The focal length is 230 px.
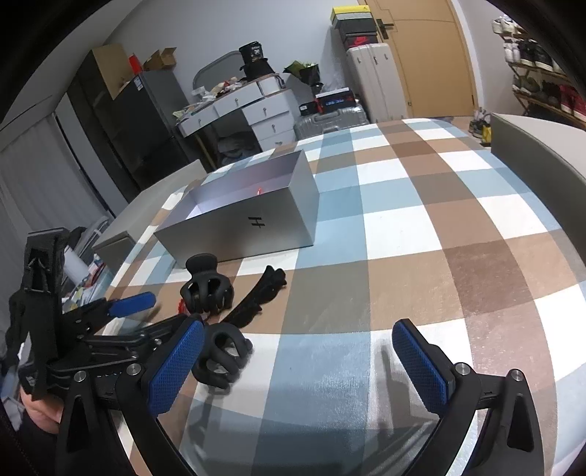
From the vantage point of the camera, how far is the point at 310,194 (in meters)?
0.23

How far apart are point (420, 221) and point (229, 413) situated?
0.22 m

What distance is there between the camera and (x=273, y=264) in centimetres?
21.3

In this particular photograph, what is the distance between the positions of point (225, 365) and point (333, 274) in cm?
10.6

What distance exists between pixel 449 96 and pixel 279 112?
5.239 ft

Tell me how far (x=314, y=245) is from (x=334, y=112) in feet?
4.24

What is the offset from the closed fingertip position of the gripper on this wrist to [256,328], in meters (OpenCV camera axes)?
(-0.034, 0.021, 0.037)

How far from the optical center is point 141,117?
4.577 ft

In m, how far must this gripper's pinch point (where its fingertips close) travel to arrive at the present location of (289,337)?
0.03

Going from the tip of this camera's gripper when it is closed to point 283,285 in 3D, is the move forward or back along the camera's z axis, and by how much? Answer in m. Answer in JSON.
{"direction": "forward", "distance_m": 0.054}

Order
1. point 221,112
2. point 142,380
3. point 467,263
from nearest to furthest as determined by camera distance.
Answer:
1. point 142,380
2. point 467,263
3. point 221,112

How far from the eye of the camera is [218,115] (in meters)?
1.44

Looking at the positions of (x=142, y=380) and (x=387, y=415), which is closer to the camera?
(x=142, y=380)

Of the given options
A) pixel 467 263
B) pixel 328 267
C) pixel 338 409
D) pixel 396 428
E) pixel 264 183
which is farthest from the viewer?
pixel 264 183

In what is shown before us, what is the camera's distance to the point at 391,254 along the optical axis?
171mm

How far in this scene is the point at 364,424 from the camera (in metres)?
0.09

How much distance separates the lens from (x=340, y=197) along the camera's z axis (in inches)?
10.09

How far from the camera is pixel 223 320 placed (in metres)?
0.17

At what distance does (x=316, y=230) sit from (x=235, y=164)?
0.44 metres

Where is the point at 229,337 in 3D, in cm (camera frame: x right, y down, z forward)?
(-4.8, 5.7, 14.4)

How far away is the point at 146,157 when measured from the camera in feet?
5.70

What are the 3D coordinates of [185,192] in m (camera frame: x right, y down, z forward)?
(-0.306, -0.165, 0.533)

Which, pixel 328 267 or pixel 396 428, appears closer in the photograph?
pixel 396 428

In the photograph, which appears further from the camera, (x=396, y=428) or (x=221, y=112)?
(x=221, y=112)

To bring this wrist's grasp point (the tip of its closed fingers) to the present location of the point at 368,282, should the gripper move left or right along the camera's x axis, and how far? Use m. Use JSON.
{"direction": "right", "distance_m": 0.050}

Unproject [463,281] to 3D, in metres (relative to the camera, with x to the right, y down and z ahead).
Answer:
(0.116, 0.019, 0.129)

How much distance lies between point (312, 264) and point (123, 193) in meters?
3.07
